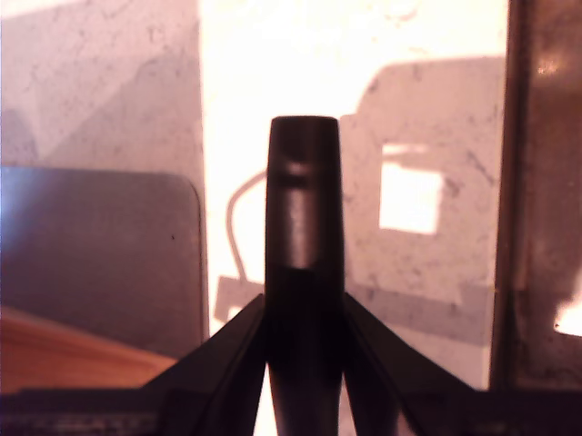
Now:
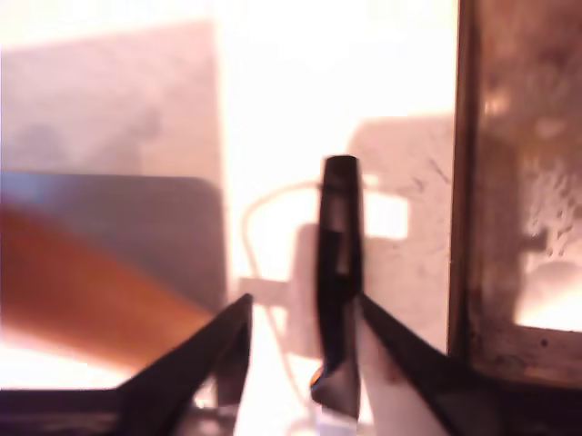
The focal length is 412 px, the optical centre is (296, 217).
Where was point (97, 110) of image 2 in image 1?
[70, 90]
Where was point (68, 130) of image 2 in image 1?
[41, 114]
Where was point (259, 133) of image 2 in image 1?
[244, 118]
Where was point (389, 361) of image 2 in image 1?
on the gripper
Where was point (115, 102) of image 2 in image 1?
[88, 80]
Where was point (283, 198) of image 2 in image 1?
hidden
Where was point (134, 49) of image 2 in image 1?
[108, 16]
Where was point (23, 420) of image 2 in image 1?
on the gripper
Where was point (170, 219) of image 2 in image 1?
[142, 223]
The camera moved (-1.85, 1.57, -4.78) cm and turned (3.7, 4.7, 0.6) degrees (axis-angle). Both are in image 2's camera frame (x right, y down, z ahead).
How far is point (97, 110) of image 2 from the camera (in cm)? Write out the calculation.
In image 1: (70, 90)
Lens distortion: small
Corrected for the turn = (70, 90) rotated by (-3.7, -4.7, -0.6) degrees = (27, 116)
Parallax in x = 27 - 97 = -70 px
Pixels from centre = 27 - 296 = -269 px
Depth = (focal length * move right - pixels from centre * move ahead) / parallax = (412 * (-1.85) - (-269) * (-4.78)) / (-70) = (-762.2 - 1285.82) / (-70) = -2048.02 / (-70) = 29.3 cm
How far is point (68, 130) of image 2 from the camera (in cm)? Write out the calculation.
In image 1: (41, 114)
Lens distortion: small
Corrected for the turn = (41, 114) rotated by (-3.7, -4.7, -0.6) degrees = (-5, 140)
Parallax in x = -5 - 68 = -73 px
Pixels from centre = -5 - 296 = -301 px
Depth = (focal length * move right - pixels from centre * move ahead) / parallax = (412 * (-1.85) - (-301) * (-4.78)) / (-73) = (-762.2 - 1438.78) / (-73) = -2200.98 / (-73) = 30.2 cm
